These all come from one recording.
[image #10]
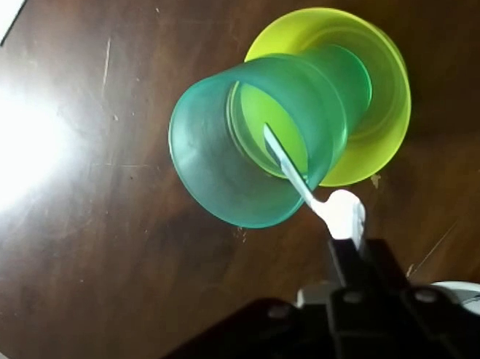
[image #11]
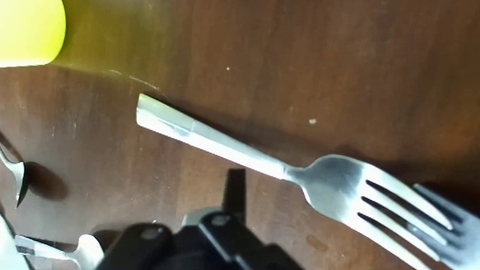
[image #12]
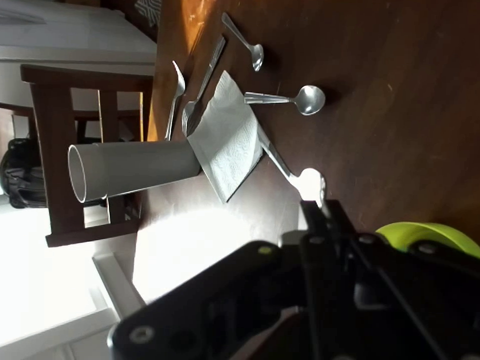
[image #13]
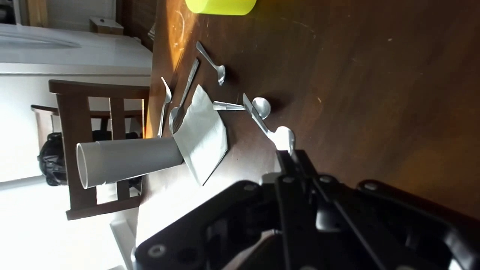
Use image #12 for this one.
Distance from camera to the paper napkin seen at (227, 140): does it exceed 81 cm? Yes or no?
no
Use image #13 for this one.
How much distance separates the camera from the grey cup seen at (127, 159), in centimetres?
54.4
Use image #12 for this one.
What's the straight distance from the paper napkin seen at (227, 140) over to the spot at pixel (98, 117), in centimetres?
138.0
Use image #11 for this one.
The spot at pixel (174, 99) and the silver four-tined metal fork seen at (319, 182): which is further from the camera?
spot at pixel (174, 99)
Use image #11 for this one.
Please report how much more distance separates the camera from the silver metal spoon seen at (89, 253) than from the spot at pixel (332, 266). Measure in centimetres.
11.2
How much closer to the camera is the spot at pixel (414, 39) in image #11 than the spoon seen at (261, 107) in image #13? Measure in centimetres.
25.4
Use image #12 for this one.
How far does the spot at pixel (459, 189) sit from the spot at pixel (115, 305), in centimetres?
160.6
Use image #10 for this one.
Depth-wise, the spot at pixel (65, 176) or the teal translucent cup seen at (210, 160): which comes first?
teal translucent cup seen at (210, 160)
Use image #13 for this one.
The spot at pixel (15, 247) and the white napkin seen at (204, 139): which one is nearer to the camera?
white napkin seen at (204, 139)
